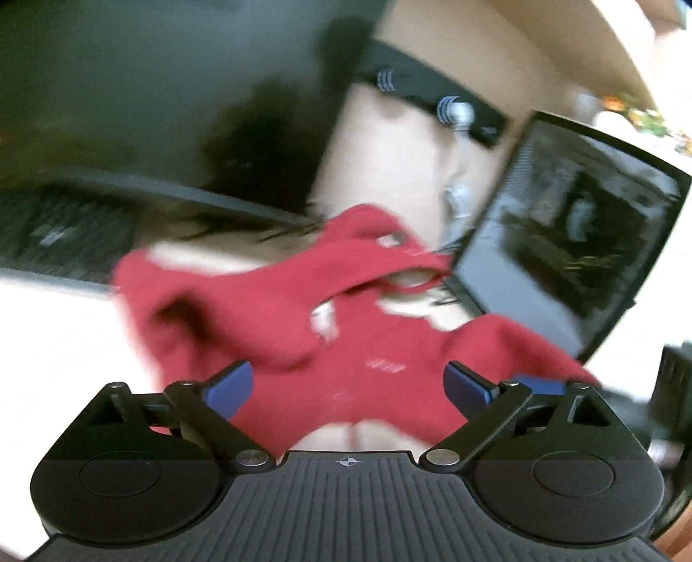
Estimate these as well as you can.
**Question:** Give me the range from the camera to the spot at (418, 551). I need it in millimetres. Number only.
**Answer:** 36

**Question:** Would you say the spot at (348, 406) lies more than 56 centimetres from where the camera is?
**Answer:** No.

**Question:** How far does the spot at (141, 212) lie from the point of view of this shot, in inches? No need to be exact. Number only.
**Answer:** 13

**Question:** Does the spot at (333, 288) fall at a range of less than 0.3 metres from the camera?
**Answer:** No.

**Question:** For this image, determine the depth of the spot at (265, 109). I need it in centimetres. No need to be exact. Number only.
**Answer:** 29

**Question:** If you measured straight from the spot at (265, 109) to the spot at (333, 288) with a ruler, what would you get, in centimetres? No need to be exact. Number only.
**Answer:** 21

